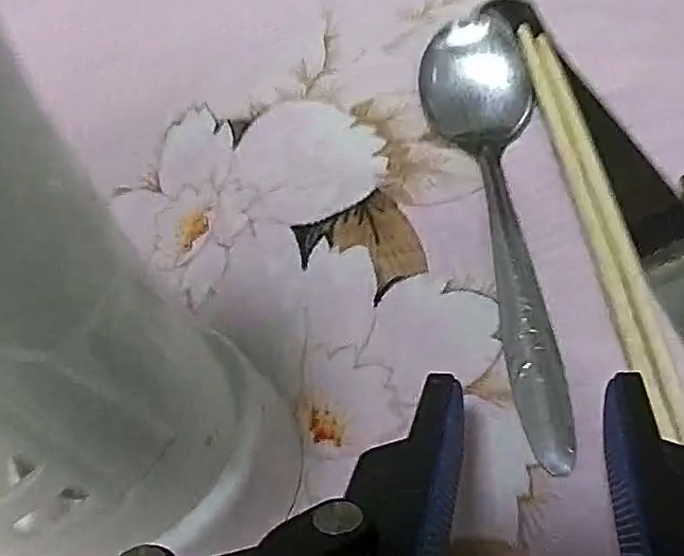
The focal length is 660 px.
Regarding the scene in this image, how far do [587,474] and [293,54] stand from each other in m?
0.169

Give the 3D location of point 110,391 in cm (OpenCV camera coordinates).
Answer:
(-3.4, 1.6, 9.0)

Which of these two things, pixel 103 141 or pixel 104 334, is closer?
pixel 104 334

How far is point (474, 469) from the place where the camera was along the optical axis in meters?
0.130

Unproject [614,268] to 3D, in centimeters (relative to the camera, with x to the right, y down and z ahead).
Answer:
(6.4, -0.2, 14.5)

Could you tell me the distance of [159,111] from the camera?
22.3 cm

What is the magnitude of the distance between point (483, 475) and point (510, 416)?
0.57 inches

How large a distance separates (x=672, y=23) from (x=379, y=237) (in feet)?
0.417

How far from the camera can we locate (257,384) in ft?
0.449

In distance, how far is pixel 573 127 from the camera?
0.171 metres

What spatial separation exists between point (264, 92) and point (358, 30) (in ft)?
0.137

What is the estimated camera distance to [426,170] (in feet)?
0.589

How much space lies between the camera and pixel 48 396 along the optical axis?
0.080 metres

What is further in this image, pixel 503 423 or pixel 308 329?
pixel 308 329

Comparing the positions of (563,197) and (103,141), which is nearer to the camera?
(563,197)

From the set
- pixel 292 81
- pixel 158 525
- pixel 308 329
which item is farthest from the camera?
pixel 292 81

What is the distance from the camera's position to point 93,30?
0.884ft

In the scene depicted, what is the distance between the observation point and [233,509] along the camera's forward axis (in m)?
0.120

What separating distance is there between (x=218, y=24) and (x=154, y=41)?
2.9cm

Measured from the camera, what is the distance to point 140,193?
20.1cm

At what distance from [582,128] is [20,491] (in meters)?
0.162

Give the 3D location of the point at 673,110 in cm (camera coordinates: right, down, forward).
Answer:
(9.5, -4.9, 16.7)

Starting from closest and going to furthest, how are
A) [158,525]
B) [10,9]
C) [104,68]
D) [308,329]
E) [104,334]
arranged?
1. [104,334]
2. [158,525]
3. [308,329]
4. [104,68]
5. [10,9]
